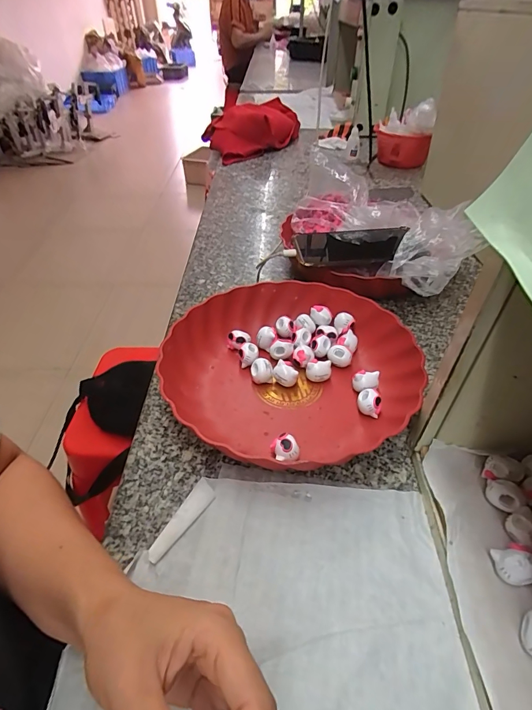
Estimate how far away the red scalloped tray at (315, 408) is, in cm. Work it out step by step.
Edges: (157, 375), (427, 375)
Actual size: about 27.0 cm
Size in the image = 427 - 157 = 270 px
Focal length: about 380 px
Distance from the camera = focal length * actual size / size in the image = 380 * 27.0 / 270 = 38.0 cm
